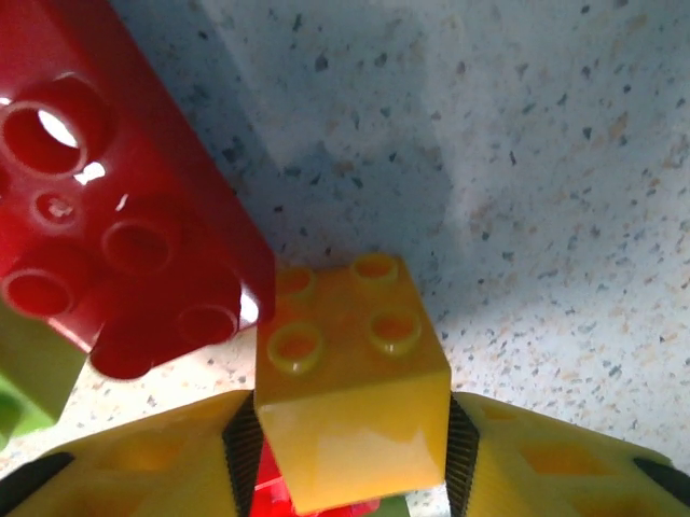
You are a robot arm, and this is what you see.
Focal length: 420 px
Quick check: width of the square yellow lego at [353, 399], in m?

0.031 meters

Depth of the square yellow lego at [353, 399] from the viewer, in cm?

6.6 centimeters

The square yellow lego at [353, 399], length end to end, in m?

0.047 meters

